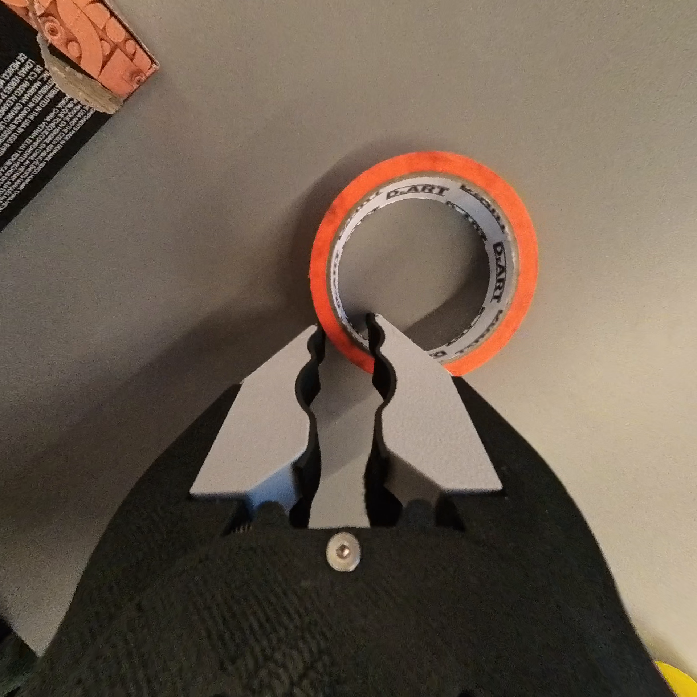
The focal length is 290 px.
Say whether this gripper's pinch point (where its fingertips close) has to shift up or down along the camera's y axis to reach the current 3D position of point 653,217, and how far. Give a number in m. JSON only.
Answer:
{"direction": "up", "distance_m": 0.049}

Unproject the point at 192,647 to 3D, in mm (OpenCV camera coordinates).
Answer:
(-21, 41, 40)

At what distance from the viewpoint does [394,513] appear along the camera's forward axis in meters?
0.174

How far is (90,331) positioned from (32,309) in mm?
36

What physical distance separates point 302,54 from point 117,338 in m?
0.175

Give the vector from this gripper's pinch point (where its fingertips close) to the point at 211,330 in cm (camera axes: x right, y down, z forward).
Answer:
(-7.5, 0.3, 1.0)

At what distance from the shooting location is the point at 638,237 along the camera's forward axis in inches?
5.53

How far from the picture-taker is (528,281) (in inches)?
4.98

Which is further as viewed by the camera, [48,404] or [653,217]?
[48,404]

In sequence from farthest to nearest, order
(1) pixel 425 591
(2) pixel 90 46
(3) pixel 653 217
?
(3) pixel 653 217, (2) pixel 90 46, (1) pixel 425 591

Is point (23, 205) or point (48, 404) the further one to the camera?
point (48, 404)

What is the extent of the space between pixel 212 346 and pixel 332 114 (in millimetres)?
133

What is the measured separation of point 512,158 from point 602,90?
0.147 ft

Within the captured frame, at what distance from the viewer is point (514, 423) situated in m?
0.161

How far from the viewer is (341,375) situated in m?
0.163

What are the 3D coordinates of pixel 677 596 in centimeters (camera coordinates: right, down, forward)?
(19.3, 14.6, 17.2)

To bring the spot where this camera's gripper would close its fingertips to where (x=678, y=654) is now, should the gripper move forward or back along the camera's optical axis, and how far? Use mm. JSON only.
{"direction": "forward", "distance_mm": 25}

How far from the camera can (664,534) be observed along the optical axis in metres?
0.166

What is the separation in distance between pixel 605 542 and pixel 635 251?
162 millimetres

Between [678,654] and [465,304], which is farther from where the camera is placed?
[678,654]

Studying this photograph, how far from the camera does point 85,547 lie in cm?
19.5

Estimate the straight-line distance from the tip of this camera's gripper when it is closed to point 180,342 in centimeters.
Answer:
9.5

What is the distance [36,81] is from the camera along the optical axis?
0.379 feet

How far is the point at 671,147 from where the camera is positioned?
13.3 cm

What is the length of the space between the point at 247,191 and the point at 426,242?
0.310 feet

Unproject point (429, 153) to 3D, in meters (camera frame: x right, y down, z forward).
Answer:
(0.033, -0.079, 0.119)

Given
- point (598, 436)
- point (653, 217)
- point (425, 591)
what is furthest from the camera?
point (598, 436)
